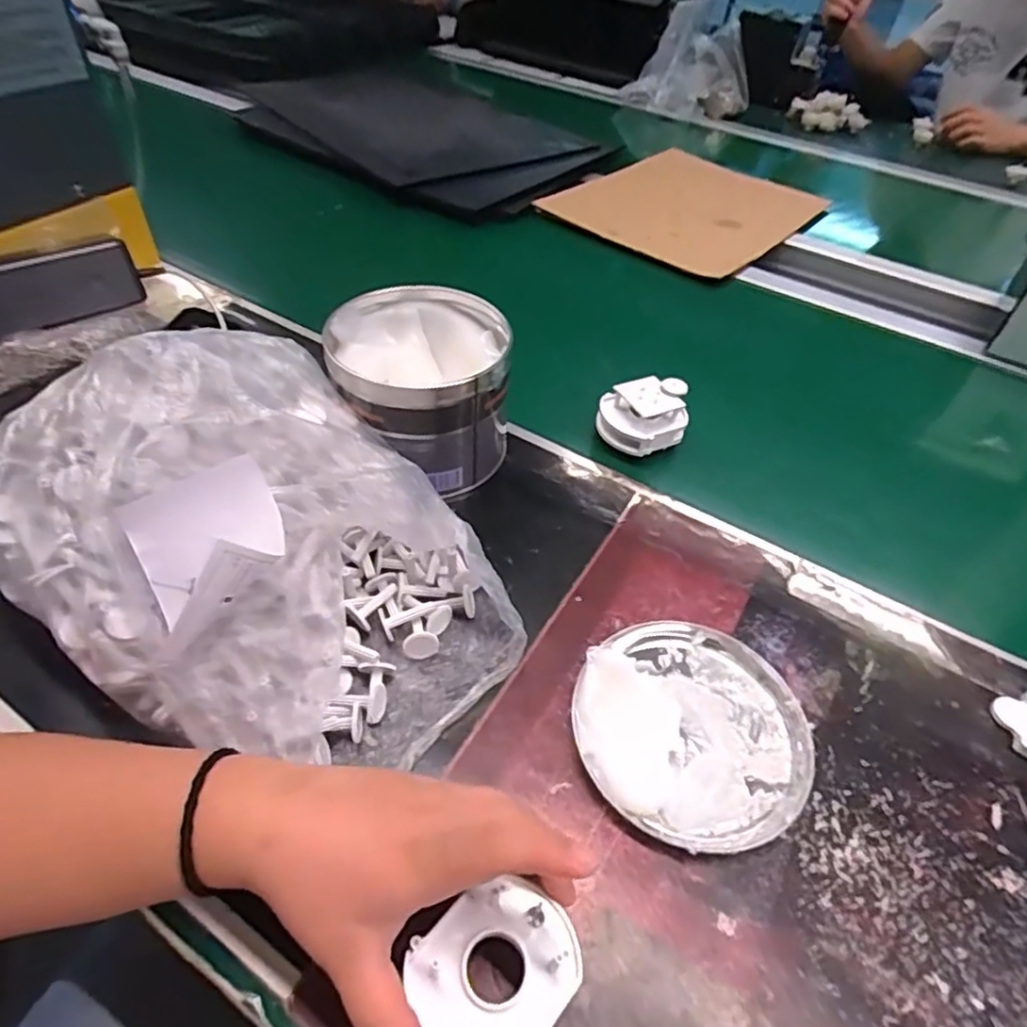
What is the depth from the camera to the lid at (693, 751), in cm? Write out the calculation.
Edge pixels: (572, 734), (812, 735)
Actual span across the view ≈ 13.4 cm
Span in the image = √((812 − 572)² + (735 − 734)²) = 240 px
Focal length ≈ 640 px
Distance = focal length × actual span ÷ span in the image = 640 × 13.4 ÷ 240 = 35.7 cm
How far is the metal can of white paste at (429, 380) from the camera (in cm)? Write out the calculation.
Edge pixels: (444, 286), (444, 499)
Actual span across the view ≈ 15.9 cm
Span in the image = 499 − 286 = 213 px
Distance = focal length × actual span ÷ span in the image = 640 × 15.9 ÷ 213 = 47.8 cm
